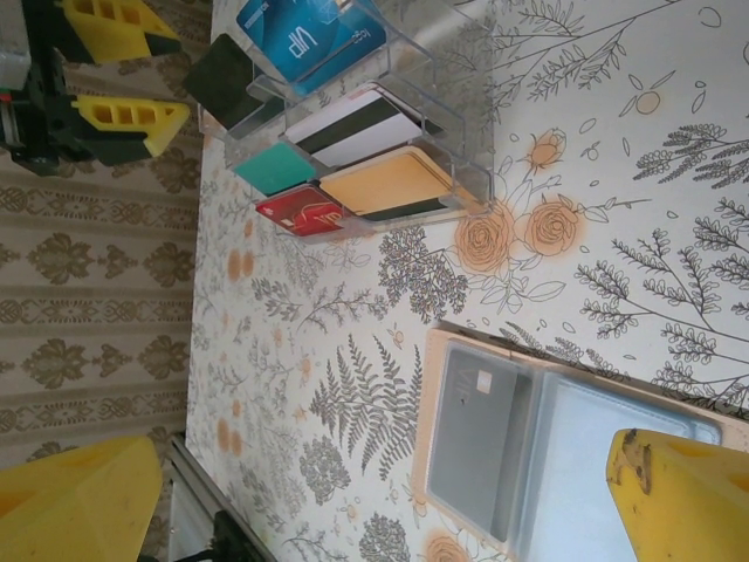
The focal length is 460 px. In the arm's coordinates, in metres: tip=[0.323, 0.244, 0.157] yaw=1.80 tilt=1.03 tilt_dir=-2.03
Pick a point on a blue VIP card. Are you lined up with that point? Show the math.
Blue VIP card: at (310, 35)
Going straight down, the gripper lands at: (663, 394)
Offset right in the picture: about -0.114 m
Offset up in the picture: about 0.181 m
Picture right, in the arm's axes = (cos(yaw), sin(yaw)) = (cos(1.80), sin(1.80)) = (-0.227, 0.974)
Picture up, in the arm's axes = (-sin(yaw), cos(yaw)) = (-0.974, -0.227)
Move = offset right * picture right + offset up * picture up = -0.114 * (-0.227, 0.974) + 0.181 * (-0.974, -0.227) = (-0.150, -0.152) m
New position = tip + move = (0.323, 0.244) + (-0.150, -0.152) = (0.173, 0.092) m
Length of the move = sqrt((-0.150)^2 + (-0.152)^2) = 0.214 m
Lined up (within 0.02 m)? 0.214 >= 0.02, so no
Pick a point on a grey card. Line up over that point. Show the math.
Grey card: at (474, 439)
Going straight down, the gripper lands at: (663, 394)
Offset right in the picture: about -0.091 m
Offset up in the picture: about -0.029 m
Picture right, in the arm's axes = (cos(yaw), sin(yaw)) = (cos(1.80), sin(1.80)) = (-0.227, 0.974)
Picture up, in the arm's axes = (-sin(yaw), cos(yaw)) = (-0.974, -0.227)
Move = offset right * picture right + offset up * picture up = -0.091 * (-0.227, 0.974) + (-0.029) * (-0.974, -0.227) = (0.049, -0.082) m
New position = tip + move = (0.323, 0.244) + (0.049, -0.082) = (0.372, 0.162) m
Length of the move = sqrt(0.049^2 + (-0.082)^2) = 0.096 m
Lined up already (within 0.02 m)? 0.096 >= 0.02, so no
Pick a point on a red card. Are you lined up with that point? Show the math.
Red card: at (299, 211)
Going straight down, the gripper lands at: (663, 394)
Offset right in the picture: about -0.216 m
Offset up in the picture: about 0.119 m
Picture right, in the arm's axes = (cos(yaw), sin(yaw)) = (cos(1.80), sin(1.80)) = (-0.227, 0.974)
Picture up, in the arm's axes = (-sin(yaw), cos(yaw)) = (-0.974, -0.227)
Move = offset right * picture right + offset up * picture up = -0.216 * (-0.227, 0.974) + 0.119 * (-0.974, -0.227) = (-0.067, -0.237) m
New position = tip + move = (0.323, 0.244) + (-0.067, -0.237) = (0.256, 0.007) m
Length of the move = sqrt((-0.067)^2 + (-0.237)^2) = 0.246 m
Lined up (within 0.02 m)? 0.246 >= 0.02, so no
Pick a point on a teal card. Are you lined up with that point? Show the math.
Teal card: at (275, 164)
Going straight down, the gripper lands at: (663, 394)
Offset right in the picture: about -0.207 m
Offset up in the picture: about 0.148 m
Picture right, in the arm's axes = (cos(yaw), sin(yaw)) = (cos(1.80), sin(1.80)) = (-0.227, 0.974)
Picture up, in the arm's axes = (-sin(yaw), cos(yaw)) = (-0.974, -0.227)
Move = offset right * picture right + offset up * picture up = -0.207 * (-0.227, 0.974) + 0.148 * (-0.974, -0.227) = (-0.097, -0.235) m
New position = tip + move = (0.323, 0.244) + (-0.097, -0.235) = (0.226, 0.009) m
Length of the move = sqrt((-0.097)^2 + (-0.235)^2) = 0.254 m
Lined up (within 0.02 m)? 0.254 >= 0.02, so no
